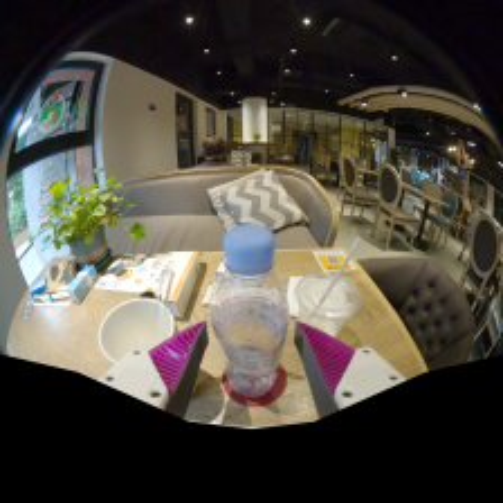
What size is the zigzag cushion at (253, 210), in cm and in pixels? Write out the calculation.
Real size ≈ 36.2 cm
Edge pixels: (234, 221), (286, 194)
Apparent size = √((286 - 234)² + (221 - 194)²) = 59 px
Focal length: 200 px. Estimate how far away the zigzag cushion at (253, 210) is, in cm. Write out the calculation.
Distance from the camera = focal length · real size / apparent size = 200 · 36.2 / 59 = 122.7 cm
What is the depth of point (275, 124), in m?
5.058
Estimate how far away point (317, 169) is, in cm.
546.1
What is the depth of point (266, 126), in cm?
424.6
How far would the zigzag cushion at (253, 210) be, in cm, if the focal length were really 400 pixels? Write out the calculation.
Distance from the camera = focal length · real size / apparent size = 400 · 36.2 / 59 = 245.4 cm
